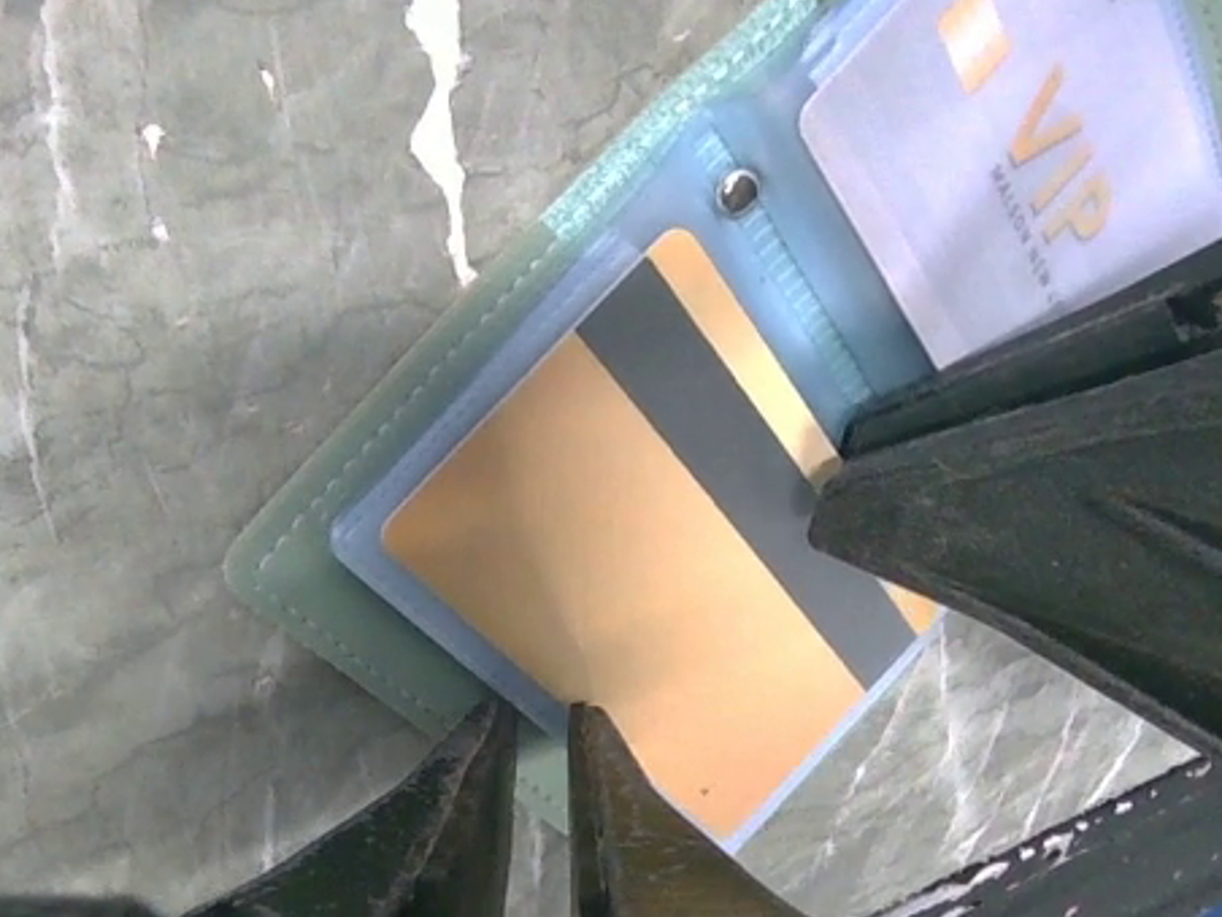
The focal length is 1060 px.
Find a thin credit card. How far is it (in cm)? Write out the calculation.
Location: (612, 526)
Opposite edges: (547, 691), (815, 420)
Size in the image = √((815 − 547)² + (691 − 420)²) = 381 px
Actual size ≈ 5.4 cm
Distance from the camera = focal length × actual size ÷ size in the image = 1060 × 5.4 ÷ 381 = 15.0 cm
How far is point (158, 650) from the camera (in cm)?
12.9
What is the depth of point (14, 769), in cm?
12.7
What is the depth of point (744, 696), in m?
0.17
